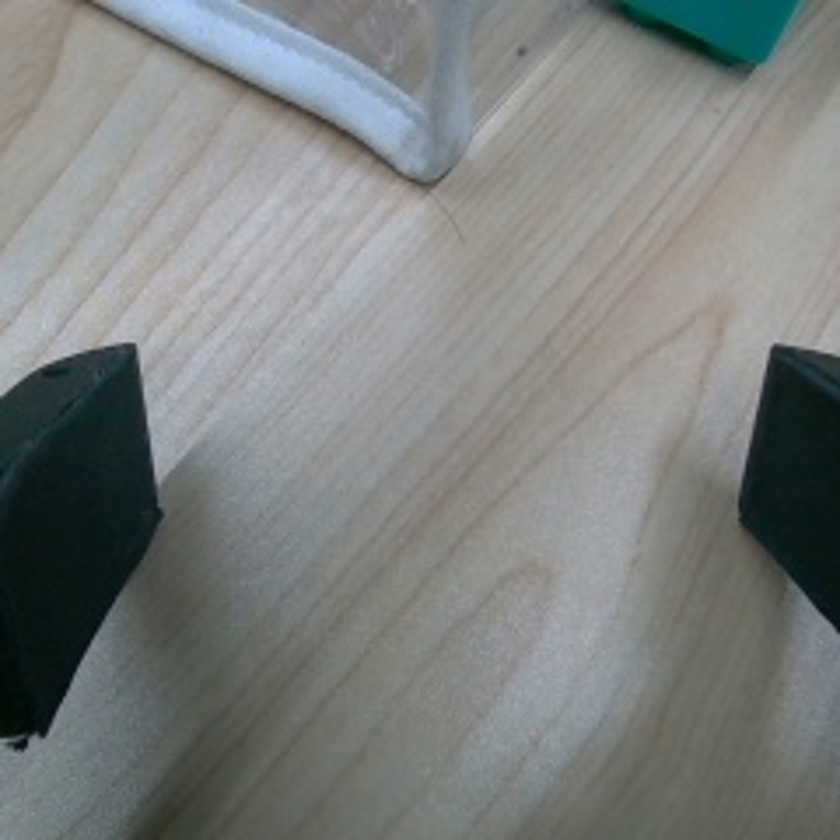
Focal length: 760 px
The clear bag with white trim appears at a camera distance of 13.1 centimetres.
